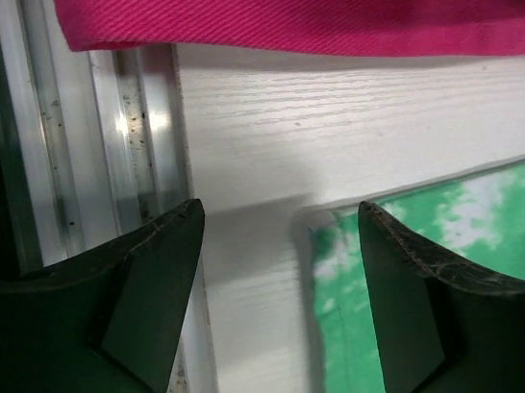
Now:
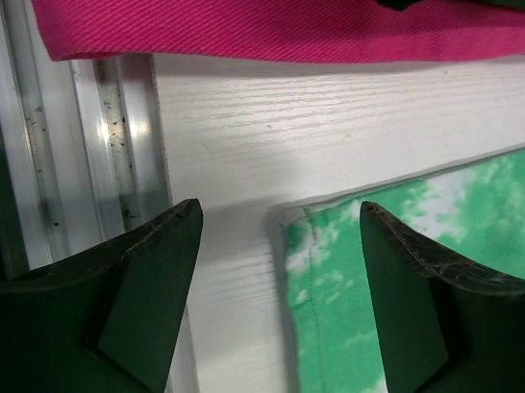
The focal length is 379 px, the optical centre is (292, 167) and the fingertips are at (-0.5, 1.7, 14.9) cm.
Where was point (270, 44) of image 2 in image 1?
[306, 35]
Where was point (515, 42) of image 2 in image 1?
out of view
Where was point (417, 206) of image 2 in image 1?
[452, 210]
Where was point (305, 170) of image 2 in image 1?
[334, 171]
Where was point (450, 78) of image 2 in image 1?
[489, 74]
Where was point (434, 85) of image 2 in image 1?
[471, 82]
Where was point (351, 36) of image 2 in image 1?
[393, 26]
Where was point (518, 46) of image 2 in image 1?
out of view
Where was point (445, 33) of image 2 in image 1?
[493, 24]
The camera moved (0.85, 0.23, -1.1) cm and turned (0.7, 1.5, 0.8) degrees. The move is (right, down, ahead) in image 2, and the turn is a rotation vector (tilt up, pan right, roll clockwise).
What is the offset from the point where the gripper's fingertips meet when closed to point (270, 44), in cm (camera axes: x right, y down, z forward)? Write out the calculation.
Same point in image 1: (306, 35)
Lens distortion: small
Corrected for the turn = (306, 35) rotated by (-0.7, -1.5, -0.8) degrees = (294, 40)
Disparity in x = 294 - 270 = 24 px
Pixels from centre = 294 - 292 = 2 px
Depth = (focal length * move right - pixels from centre * move ahead) / disparity = (379 * 0.85 - 2 * (-1.1)) / 24 = (322.15 - (-2.2)) / 24 = 324.35 / 24 = 13.5 cm
Right of the camera = (x - centre x) * depth / focal length = (270 - 292) * 13.5 / 379 = -0.8 cm
Down from the camera = (y - centre y) * depth / focal length = (44 - 167) * 13.5 / 379 = -4.4 cm
Offset = (right, down, depth) - fingertips = (-0.8, -4.4, 13.5) - (-0.5, 1.7, 14.9) = (-0.3, -6.1, -1.4) cm
Between the fingers? no
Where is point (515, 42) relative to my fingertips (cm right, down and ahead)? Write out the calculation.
Same point in image 1: out of view, so can't triangulate
Depth: about 17.4 cm
Right of the camera: about 10.4 cm
Down from the camera: about -5.8 cm
Offset = (right, down, depth) - fingertips = (10.4, -5.8, 17.4) - (-0.5, 1.7, 14.9) = (10.9, -7.5, 2.5) cm
Between the fingers? no
